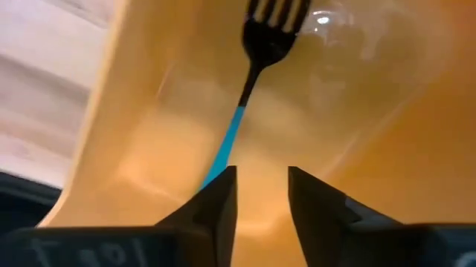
Compared with the yellow tub seen at (x=372, y=111), which side is the teal-handled fork seen at (x=267, y=45) on in the image, left or right?
=> left
Moving the yellow tub seen at (x=372, y=111) toward the teal-handled fork seen at (x=267, y=45): up or down, as seen in the picture?
=> up
Would a 1 cm forward shift leave the gripper's fingertips short of the teal-handled fork seen at (x=267, y=45)? Answer yes or no.
=> yes
